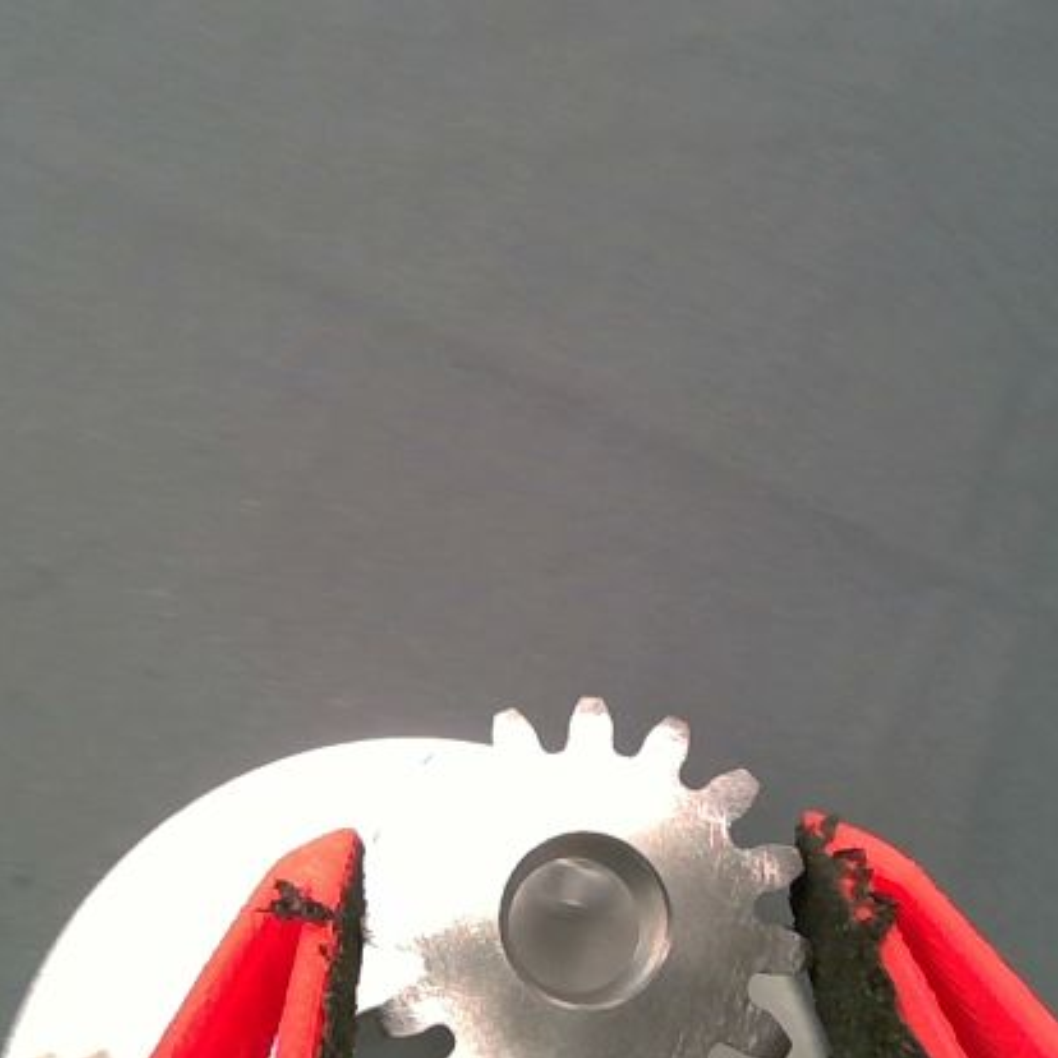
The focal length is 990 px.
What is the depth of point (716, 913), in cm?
8.8
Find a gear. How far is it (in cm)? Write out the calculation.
Position in the image: (591, 939)
Opposite edges: (374, 932), (790, 932)
Size in the image = 790 − 374 = 416 px
Actual size ≈ 3.7 cm
Distance from the camera = focal length × actual size / size in the image = 990 × 3.7 / 416 = 8.8 cm
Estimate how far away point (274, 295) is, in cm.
20.0
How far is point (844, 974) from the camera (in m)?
0.081
